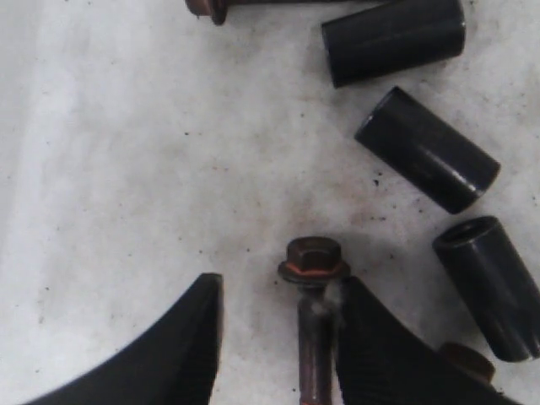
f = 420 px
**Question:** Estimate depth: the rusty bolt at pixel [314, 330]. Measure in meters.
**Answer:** 0.120 metres

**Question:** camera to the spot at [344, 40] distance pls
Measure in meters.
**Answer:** 0.108 metres

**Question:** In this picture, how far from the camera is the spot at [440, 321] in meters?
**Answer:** 0.122 metres

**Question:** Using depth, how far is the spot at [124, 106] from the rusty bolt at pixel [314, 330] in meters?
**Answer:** 0.091 metres

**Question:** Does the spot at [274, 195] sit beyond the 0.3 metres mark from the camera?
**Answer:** No

